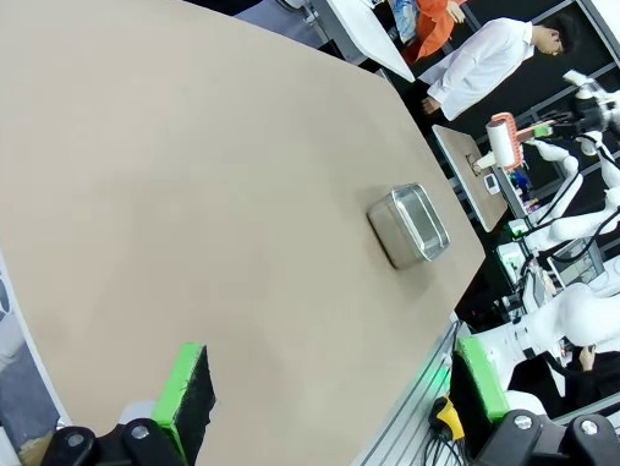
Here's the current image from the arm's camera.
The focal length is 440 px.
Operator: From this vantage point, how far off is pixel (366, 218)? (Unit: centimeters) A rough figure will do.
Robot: 68 centimeters
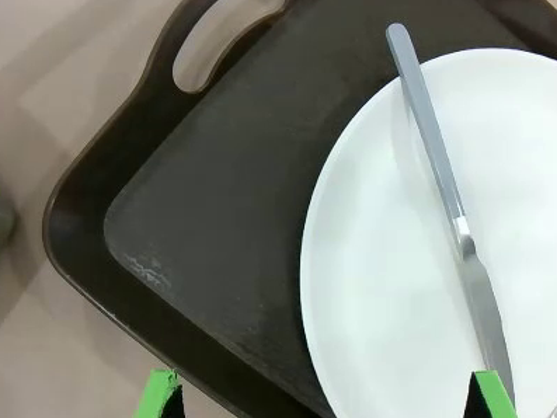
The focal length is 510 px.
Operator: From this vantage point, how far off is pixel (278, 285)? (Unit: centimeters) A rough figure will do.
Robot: 25 centimeters
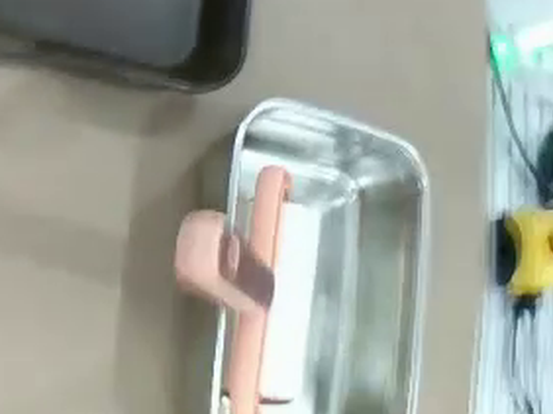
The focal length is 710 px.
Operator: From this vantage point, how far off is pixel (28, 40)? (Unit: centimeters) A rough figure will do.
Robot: 33 centimeters
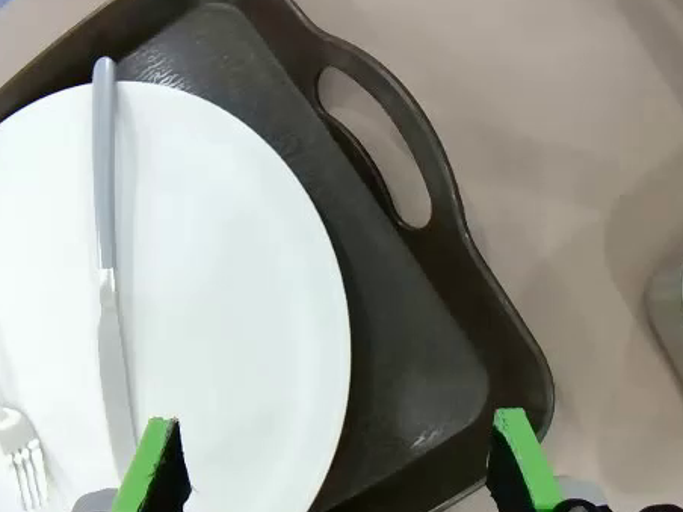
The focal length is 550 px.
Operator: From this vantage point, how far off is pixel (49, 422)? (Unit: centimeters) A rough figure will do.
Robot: 24 centimeters
